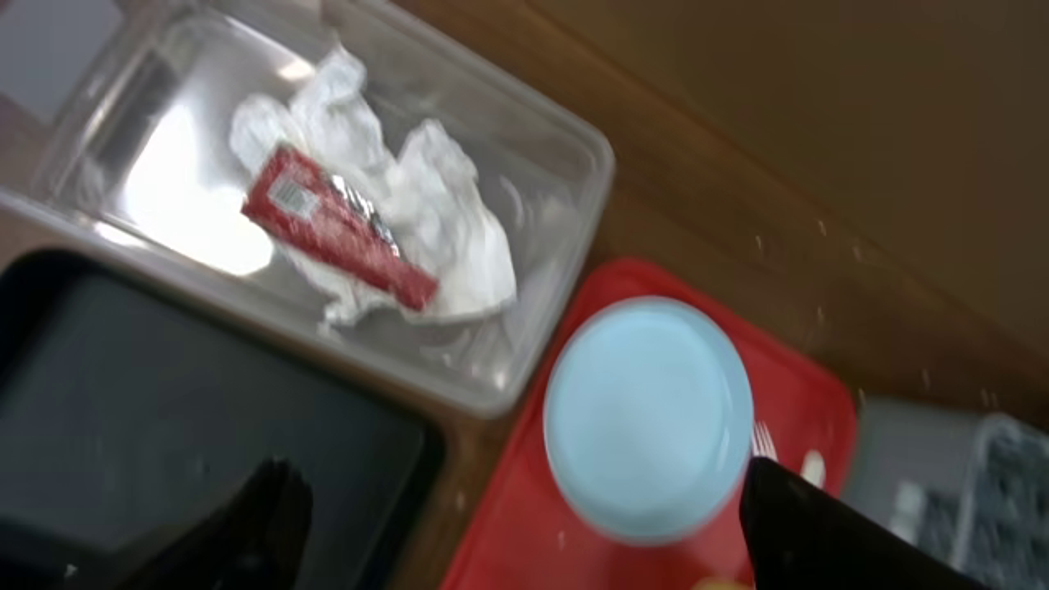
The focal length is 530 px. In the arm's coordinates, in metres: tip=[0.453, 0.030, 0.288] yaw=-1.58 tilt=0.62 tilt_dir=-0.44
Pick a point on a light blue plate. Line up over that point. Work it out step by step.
Light blue plate: pixel (649, 403)
Where the gripper would land: (403, 383)
Gap right in the picture ~ 0.198 m
Gap up in the picture ~ -0.018 m
Picture right, in the arm's axes = (cos(yaw), sin(yaw)) = (cos(-1.58), sin(-1.58)) = (-0.009, -1.000)
Picture up, in the arm's axes = (-sin(yaw), cos(yaw)) = (1.000, -0.009)
Move = gap right * picture right + gap up * picture up = 0.198 * (-0.009, -1.000) + (-0.018) * (1.000, -0.009) = (-0.020, -0.198) m
Target = tip + move = (0.453, 0.030) + (-0.020, -0.198) = (0.433, -0.168) m
Length of the move = sqrt((-0.020)**2 + (-0.198)**2) = 0.199 m
Lined up already (within 0.02 m)? 0.199 >= 0.02, so no
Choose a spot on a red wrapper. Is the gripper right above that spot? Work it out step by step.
Red wrapper: pixel (297, 207)
Where the gripper would land: (403, 383)
Gap right in the picture ~ -0.071 m
Gap up in the picture ~ 0.113 m
Picture right, in the arm's axes = (cos(yaw), sin(yaw)) = (cos(-1.58), sin(-1.58)) = (-0.009, -1.000)
Picture up, in the arm's axes = (-sin(yaw), cos(yaw)) = (1.000, -0.009)
Move = gap right * picture right + gap up * picture up = -0.071 * (-0.009, -1.000) + 0.113 * (1.000, -0.009) = (0.114, 0.070) m
Target = tip + move = (0.453, 0.030) + (0.114, 0.070) = (0.567, 0.100) m
Length of the move = sqrt(0.114**2 + 0.070**2) = 0.134 m
Lined up (within 0.02 m)? 0.134 >= 0.02, so no
